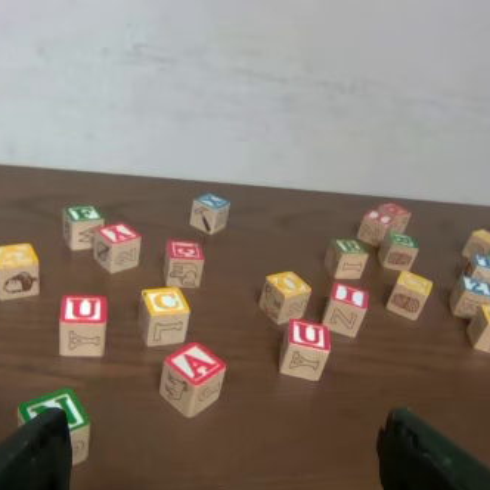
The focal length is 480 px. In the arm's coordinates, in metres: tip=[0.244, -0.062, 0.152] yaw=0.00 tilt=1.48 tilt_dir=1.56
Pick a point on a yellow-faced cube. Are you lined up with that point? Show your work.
Yellow-faced cube: pixel (16, 279)
Going straight down, the gripper lands: below the image
Gap right in the image ≈ -0.128 m
Gap up in the image ≈ 0.238 m
Image right, in the arm's axes = (cos(yaw), sin(yaw)) = (cos(0.00), sin(0.00)) = (1.000, 0.000)
Image up, in the arm's axes = (-sin(yaw), cos(yaw)) = (0.000, 1.000)
Move = gap right × image right + gap up × image up = -0.128 × (1.000, 0.000) + 0.238 × (0.000, 1.000) = (-0.128, 0.238) m
New position = tip + move = (0.244, -0.062) + (-0.128, 0.238) = (0.116, 0.176) m
Length of the move = √((-0.128)² + 0.238²) = 0.270 m
Lined up (within 0.02 m)? 0.270 ≥ 0.02, so no
